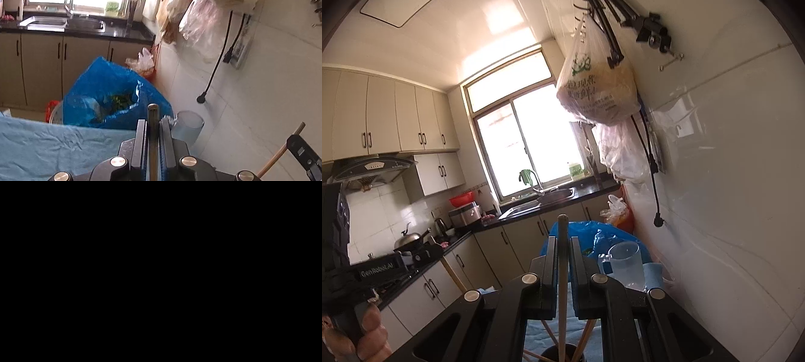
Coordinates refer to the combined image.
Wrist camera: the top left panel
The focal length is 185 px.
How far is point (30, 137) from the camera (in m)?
0.44
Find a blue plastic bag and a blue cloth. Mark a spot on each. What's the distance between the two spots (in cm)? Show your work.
Blue plastic bag: pixel (107, 99), depth: about 82.4 cm
Blue cloth: pixel (14, 165), depth: about 33.6 cm
Gap across the image: about 19.7 cm
Depth gap = 82.4 - 33.6 = 48.8 cm
Straight-line distance = sqrt(gap across the image^2 + depth gap^2) = sqrt(19.7^2 + 48.8^2) = 52.6 cm
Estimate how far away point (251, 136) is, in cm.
48.1
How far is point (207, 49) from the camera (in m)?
0.65
